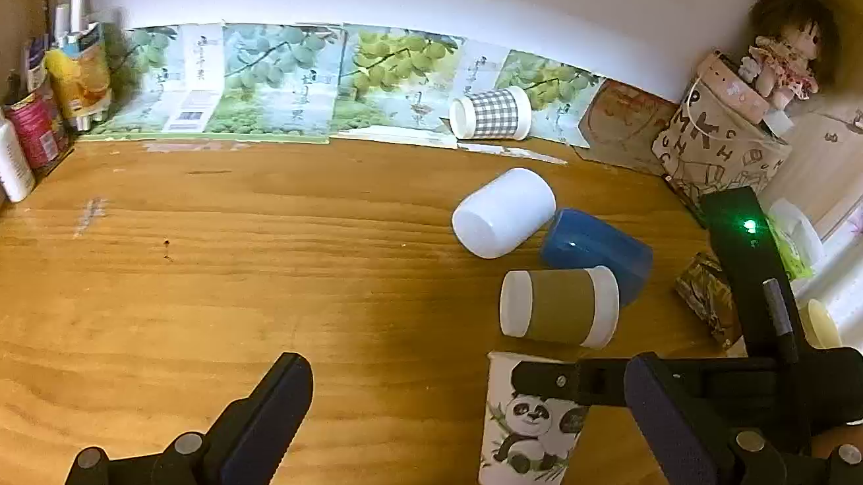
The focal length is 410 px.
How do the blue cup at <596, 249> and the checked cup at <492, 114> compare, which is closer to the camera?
The blue cup is nearer.
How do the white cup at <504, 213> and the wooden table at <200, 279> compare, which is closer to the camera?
The wooden table is nearer.
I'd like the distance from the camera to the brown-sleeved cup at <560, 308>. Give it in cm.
29 centimeters or so.
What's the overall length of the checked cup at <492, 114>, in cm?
10 centimeters or so.
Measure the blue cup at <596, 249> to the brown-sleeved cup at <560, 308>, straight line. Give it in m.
Around 0.09 meters, point to point.
